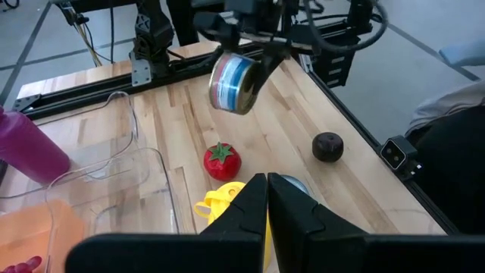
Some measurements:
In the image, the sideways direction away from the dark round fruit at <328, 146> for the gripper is left.
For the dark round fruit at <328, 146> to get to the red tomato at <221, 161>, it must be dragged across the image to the left.
